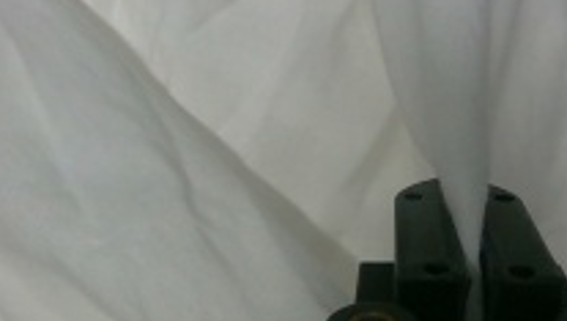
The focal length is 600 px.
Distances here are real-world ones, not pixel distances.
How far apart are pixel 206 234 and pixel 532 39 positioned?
11.7cm

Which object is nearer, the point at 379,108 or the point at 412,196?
the point at 412,196

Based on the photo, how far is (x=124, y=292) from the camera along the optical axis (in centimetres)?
17.3

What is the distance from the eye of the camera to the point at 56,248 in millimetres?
184

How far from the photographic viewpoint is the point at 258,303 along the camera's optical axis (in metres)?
0.16

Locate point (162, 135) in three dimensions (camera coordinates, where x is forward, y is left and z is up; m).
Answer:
(0.192, 0.035, 0.007)

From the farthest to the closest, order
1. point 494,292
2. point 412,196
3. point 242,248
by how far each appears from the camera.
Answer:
point 242,248 → point 412,196 → point 494,292

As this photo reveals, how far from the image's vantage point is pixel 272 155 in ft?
0.60

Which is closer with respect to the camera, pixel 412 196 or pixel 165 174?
pixel 412 196

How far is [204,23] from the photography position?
0.21m

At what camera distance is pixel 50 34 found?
21.4 cm

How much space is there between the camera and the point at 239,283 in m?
0.17

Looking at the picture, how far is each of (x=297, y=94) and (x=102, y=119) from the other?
0.06m

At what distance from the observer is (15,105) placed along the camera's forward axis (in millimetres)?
208

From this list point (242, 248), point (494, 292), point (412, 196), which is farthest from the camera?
point (242, 248)

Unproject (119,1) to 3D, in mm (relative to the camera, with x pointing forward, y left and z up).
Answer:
(225, 55, 55)

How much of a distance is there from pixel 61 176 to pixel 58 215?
0.041ft

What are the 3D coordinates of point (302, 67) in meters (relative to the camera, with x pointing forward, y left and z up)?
(0.194, -0.007, 0.029)

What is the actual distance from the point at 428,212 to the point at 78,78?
0.15m

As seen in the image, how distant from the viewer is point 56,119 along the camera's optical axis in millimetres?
203

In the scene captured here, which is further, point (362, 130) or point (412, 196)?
point (362, 130)

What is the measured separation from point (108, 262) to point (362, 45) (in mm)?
100

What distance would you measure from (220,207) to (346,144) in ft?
0.14
